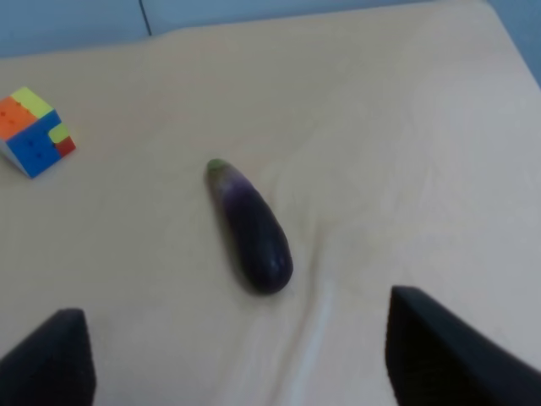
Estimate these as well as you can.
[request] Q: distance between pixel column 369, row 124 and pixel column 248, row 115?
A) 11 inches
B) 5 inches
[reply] B
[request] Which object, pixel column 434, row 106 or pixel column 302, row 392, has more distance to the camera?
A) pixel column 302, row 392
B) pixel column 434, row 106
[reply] B
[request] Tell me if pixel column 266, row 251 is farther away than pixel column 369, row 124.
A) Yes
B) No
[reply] B
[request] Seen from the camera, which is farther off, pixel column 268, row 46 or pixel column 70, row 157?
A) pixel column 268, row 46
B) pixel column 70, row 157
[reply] A
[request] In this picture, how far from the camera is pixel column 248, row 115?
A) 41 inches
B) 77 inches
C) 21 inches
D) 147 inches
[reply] C
